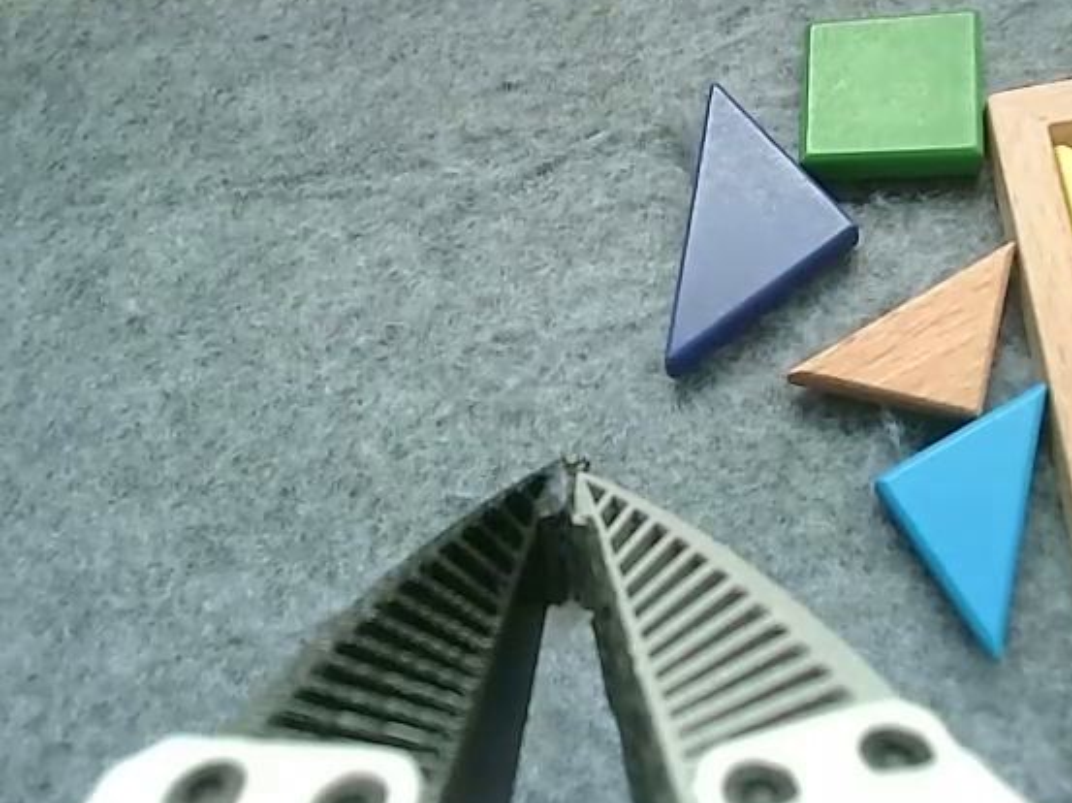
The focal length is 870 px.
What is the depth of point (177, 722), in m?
0.179
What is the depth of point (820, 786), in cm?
7.1
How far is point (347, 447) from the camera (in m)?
0.190
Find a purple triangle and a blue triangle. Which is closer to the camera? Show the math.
Purple triangle: at (745, 235), depth ≈ 17.2 cm
Blue triangle: at (968, 505), depth ≈ 14.6 cm
Depths: 14.6 < 17.2
Answer: blue triangle
